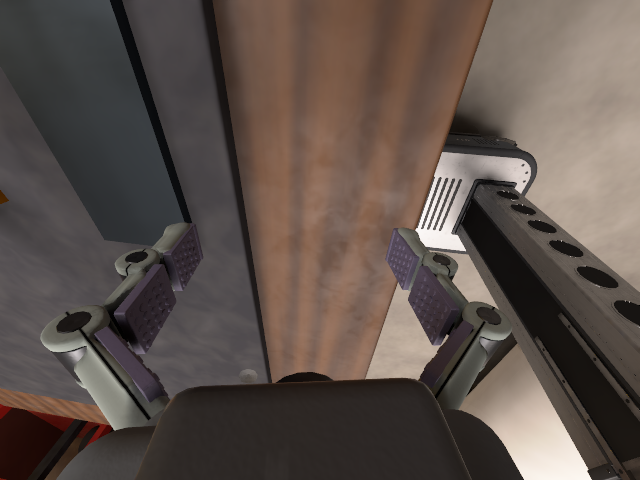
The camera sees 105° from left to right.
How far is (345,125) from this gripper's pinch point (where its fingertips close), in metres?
0.107

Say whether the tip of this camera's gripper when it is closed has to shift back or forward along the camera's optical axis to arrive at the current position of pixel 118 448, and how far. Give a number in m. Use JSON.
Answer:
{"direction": "back", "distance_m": 0.101}

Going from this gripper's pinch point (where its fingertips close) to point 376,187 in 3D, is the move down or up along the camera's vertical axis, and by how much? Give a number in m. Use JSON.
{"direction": "up", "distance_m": 0.047}

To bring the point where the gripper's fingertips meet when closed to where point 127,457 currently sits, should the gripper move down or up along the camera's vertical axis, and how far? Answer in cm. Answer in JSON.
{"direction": "down", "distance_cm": 3.3}

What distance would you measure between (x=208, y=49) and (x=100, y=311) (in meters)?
0.166

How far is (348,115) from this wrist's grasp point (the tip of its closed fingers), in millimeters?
111

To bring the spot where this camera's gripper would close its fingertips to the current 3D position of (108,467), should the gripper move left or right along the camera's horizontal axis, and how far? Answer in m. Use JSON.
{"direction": "left", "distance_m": 0.019}

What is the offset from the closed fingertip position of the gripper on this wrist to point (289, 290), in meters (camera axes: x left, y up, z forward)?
(0.026, -0.063, 0.172)

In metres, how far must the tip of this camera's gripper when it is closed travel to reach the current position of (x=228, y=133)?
0.117

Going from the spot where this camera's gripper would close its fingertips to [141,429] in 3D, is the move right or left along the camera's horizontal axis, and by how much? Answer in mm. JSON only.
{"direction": "left", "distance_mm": 19}

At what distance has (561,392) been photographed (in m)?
0.444

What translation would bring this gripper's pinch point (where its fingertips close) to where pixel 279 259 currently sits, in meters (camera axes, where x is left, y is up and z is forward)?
(0.034, -0.021, 0.142)

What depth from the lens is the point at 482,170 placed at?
0.787 meters

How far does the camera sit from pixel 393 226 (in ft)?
0.776

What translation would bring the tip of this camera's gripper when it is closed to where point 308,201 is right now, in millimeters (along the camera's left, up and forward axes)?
(-2, 38, 93)

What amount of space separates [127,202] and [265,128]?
0.483 ft

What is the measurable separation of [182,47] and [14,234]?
0.323m

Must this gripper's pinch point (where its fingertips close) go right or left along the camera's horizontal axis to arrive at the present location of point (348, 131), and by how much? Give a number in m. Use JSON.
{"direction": "right", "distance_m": 0.035}

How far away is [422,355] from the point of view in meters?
1.871

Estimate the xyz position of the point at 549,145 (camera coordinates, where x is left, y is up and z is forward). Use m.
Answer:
(-0.881, 0.363, 0.938)
